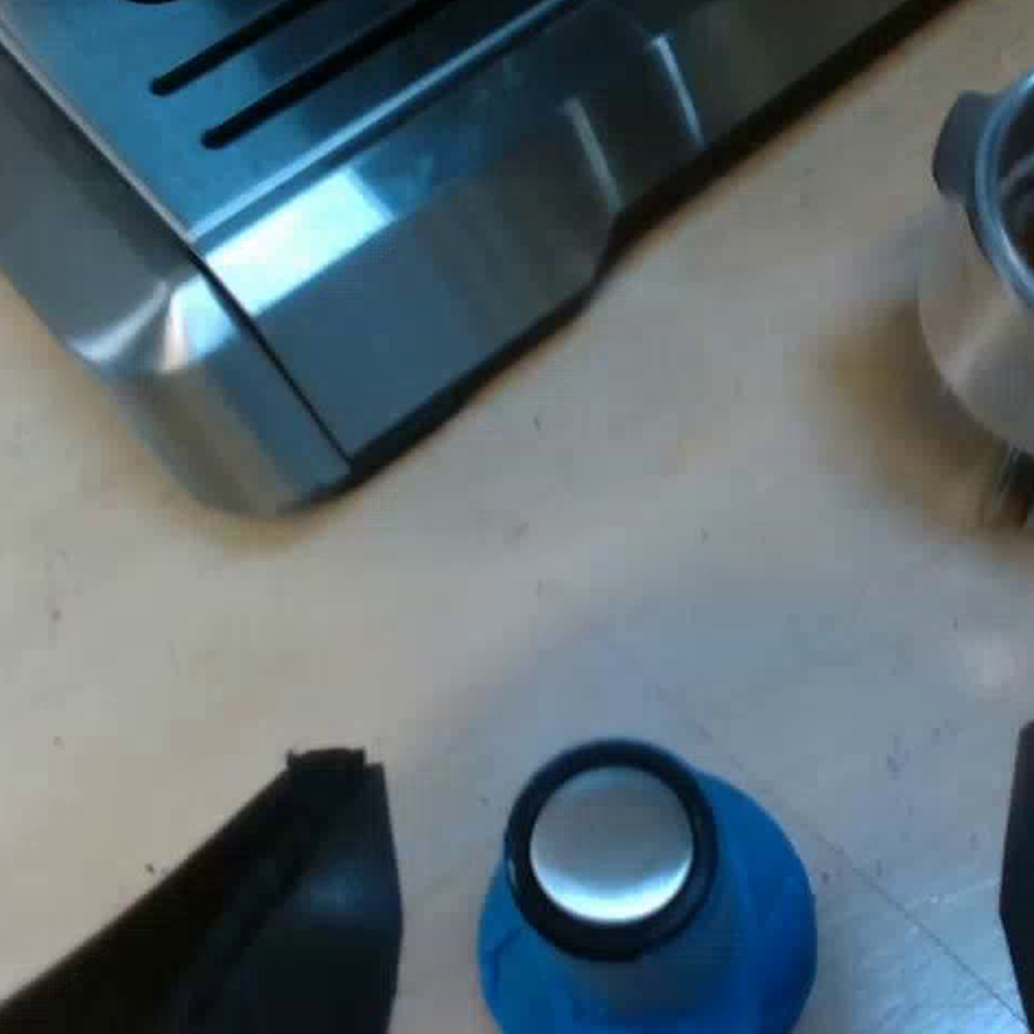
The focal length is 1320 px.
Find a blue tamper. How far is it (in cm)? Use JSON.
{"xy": [650, 897], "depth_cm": 14.1}
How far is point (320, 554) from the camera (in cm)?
24.0
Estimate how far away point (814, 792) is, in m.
0.216
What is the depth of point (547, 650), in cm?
23.0
